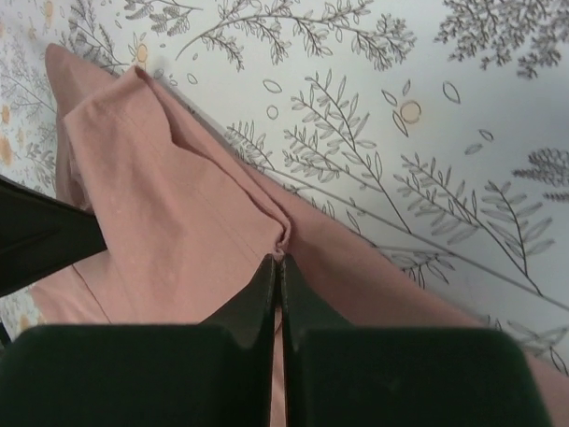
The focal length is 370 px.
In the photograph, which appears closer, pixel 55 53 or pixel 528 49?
pixel 528 49

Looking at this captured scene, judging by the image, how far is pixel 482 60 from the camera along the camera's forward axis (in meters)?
0.113

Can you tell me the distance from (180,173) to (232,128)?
0.040m

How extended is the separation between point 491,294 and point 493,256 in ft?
0.042

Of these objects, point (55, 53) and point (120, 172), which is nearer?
point (120, 172)

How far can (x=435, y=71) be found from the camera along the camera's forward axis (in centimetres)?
12.1

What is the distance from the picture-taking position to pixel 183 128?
0.197m

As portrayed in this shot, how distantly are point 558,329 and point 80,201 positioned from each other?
0.292 metres

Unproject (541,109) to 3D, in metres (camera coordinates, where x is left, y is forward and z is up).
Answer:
(-0.074, 0.105, 0.030)

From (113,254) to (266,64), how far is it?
14.7cm

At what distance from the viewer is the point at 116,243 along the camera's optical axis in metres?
0.220

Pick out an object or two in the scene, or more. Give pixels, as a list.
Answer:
- pink hem [278,249]

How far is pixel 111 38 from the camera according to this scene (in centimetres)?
23.7

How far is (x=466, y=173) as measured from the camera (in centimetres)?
11.9

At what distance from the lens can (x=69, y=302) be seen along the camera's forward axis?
0.298m

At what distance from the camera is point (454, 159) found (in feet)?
0.396

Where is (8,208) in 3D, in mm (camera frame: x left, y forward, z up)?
(152, 199, 3)

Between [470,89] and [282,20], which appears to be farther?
[282,20]
